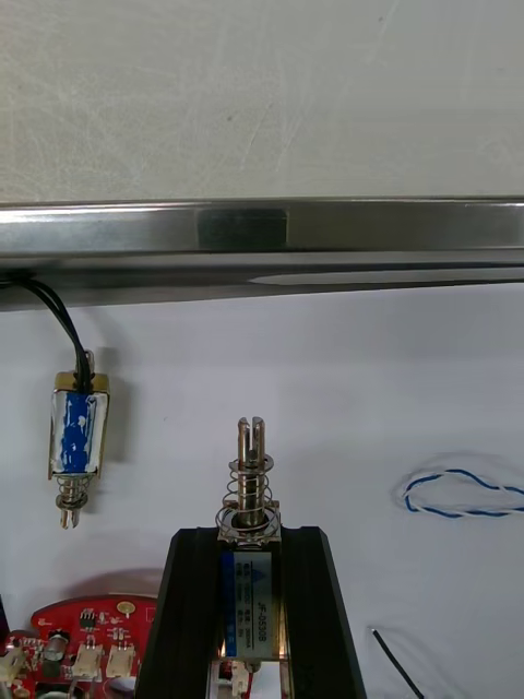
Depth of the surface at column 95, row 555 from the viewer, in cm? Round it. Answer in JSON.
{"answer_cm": 15}
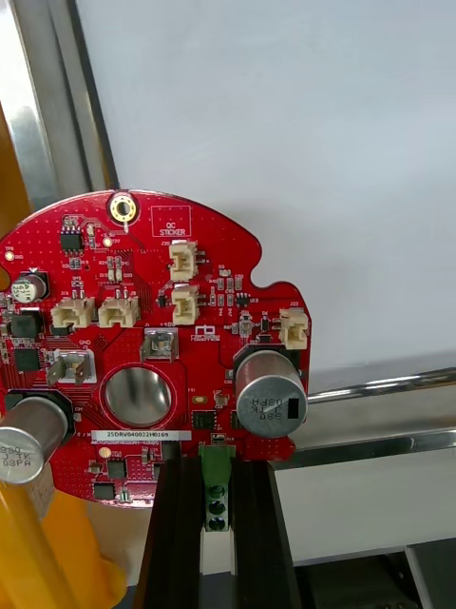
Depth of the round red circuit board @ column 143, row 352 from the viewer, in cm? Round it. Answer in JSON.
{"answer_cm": 10}
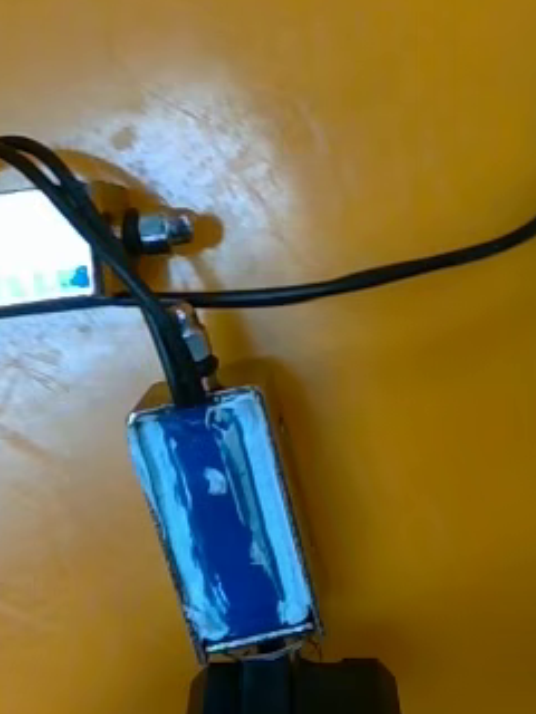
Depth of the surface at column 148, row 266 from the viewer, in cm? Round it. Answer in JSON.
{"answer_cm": 11}
